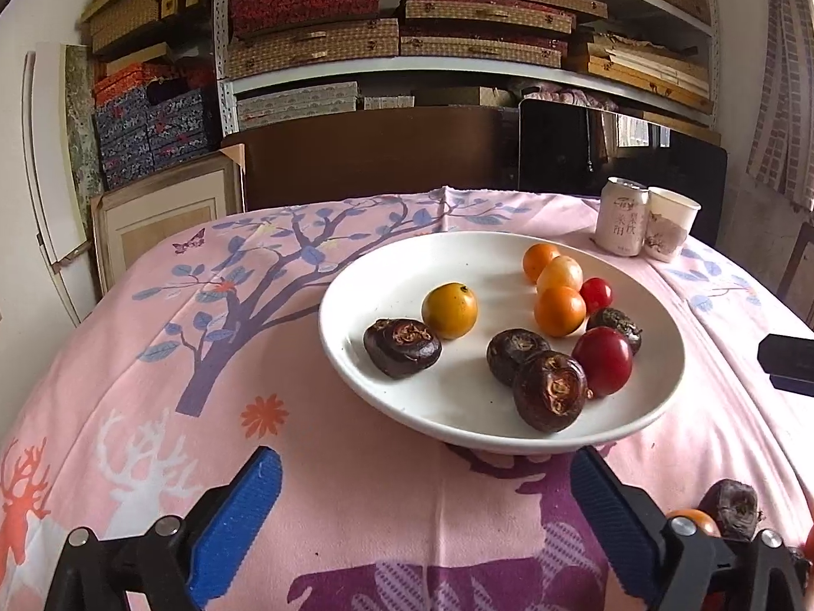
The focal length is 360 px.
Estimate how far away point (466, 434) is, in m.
0.149
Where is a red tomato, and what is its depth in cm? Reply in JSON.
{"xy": [602, 360], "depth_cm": 18.9}
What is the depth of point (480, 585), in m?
0.131
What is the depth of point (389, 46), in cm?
80.0
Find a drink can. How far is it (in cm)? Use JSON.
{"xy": [622, 217], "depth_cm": 36.3}
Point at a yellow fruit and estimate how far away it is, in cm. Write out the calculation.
Position in the image: (449, 309)
Endpoints: (433, 289), (469, 331)
Size in the image = sqrt((469 - 433)^2 + (331 - 289)^2) = 55 px
True size ≈ 3.6 cm
Distance = focal length * true size / size in the image = 360 * 3.6 / 55 = 23.6 cm
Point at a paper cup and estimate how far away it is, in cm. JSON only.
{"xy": [670, 224], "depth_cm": 35.0}
